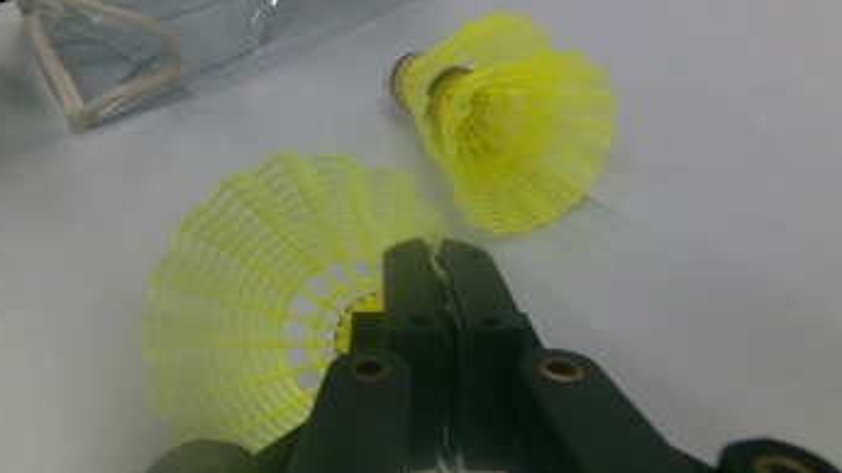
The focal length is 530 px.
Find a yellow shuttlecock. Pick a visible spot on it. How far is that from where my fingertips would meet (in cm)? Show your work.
Where the fingertips would meet: pixel (426, 291), depth ~ 11.2 cm
Yellow shuttlecock: pixel (508, 101), depth ~ 21.3 cm
Ahead = object depth - fingertip depth = 21.3 - 11.2 = 10.1 cm
Right of the fingertips ~ 4.1 cm
Down from the fingertips ~ -6.9 cm
Straight-line distance = sqrt(ahead**2 + right**2 + down**2) = sqrt(10.1**2 + 4.1**2 + (-6.9)**2) = 12.9 cm
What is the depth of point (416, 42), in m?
0.304
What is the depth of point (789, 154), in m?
0.204
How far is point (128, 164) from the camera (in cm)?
25.9
